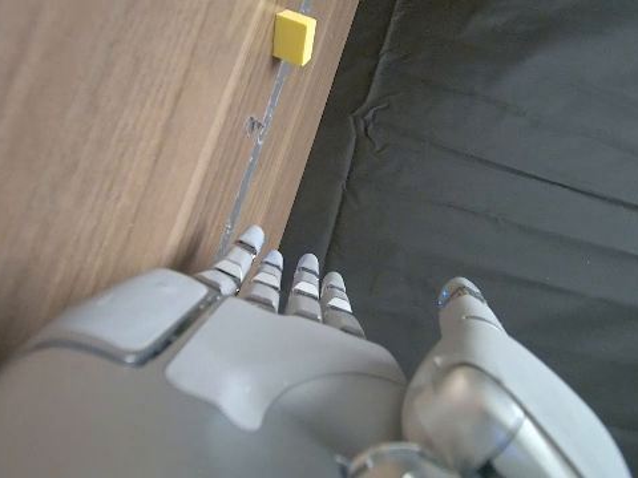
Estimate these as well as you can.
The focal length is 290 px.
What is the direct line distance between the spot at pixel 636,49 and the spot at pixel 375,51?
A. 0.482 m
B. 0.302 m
A. 0.482 m
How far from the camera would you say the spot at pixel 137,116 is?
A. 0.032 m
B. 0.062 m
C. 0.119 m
C. 0.119 m
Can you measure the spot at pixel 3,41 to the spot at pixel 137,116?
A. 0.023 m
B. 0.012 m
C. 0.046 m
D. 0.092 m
C. 0.046 m
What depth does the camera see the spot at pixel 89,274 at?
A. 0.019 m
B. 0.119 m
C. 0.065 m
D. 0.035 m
B. 0.119 m
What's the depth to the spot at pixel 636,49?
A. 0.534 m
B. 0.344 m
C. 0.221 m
A. 0.534 m
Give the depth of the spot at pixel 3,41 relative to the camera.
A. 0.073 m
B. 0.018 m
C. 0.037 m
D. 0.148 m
A. 0.073 m
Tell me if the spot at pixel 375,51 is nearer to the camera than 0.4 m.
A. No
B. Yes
A. No
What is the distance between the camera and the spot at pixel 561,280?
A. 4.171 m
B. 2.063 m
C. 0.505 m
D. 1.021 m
C. 0.505 m
